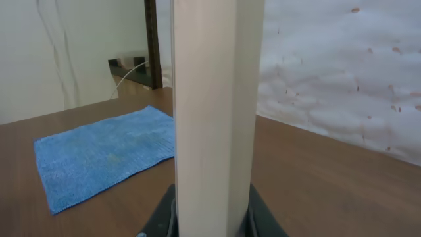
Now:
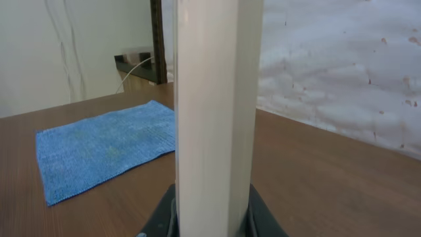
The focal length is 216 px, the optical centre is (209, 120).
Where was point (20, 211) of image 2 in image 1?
[24, 220]
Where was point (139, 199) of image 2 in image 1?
[142, 205]
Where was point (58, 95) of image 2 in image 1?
[51, 100]
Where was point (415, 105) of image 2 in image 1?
[399, 110]
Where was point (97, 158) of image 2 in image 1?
[98, 166]
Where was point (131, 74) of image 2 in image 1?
[125, 79]
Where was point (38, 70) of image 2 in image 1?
[30, 75]
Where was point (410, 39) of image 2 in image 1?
[393, 49]
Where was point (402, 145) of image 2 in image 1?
[389, 148]
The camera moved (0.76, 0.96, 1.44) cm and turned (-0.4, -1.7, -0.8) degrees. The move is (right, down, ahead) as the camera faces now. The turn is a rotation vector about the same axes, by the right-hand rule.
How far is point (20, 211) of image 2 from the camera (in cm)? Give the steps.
In image 1: (24, 220)
Lens distortion: small
With the camera's turn undone = (24, 220) rotated by (0.4, 1.7, 0.8) degrees = (34, 213)
Parallax in x = 34 - 20 = 14 px
Pixels from centre = 34 - 209 = -175 px
Depth = (focal length · move right - pixels from centre · move ahead) / parallax = (216 · 0.76 - (-175) · 1.44) / 14 = (164.16 - (-252)) / 14 = 416.16 / 14 = 29.7 cm
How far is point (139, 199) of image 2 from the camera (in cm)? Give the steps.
In image 1: (142, 205)
Lens distortion: small
With the camera's turn undone = (142, 205) rotated by (0.4, 1.7, 0.8) degrees = (148, 202)
Parallax in x = 148 - 139 = 9 px, too small to triangulate
Estimated depth ≈ 30.0 cm
